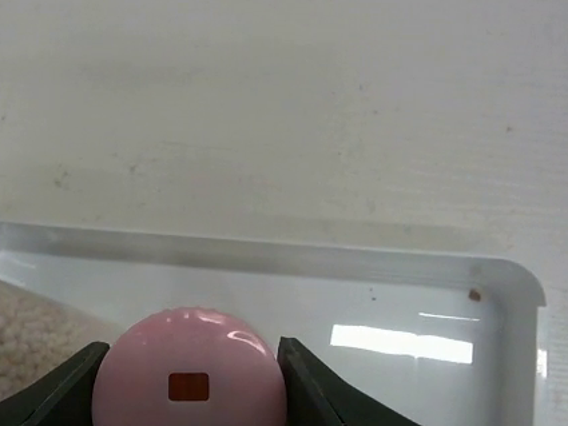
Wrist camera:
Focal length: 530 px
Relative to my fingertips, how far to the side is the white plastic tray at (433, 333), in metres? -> For the white plastic tray at (433, 333): 0.108m right.
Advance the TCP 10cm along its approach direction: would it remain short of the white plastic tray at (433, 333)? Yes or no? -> no
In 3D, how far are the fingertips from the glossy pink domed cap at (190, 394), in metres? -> My estimate: 0.025m.
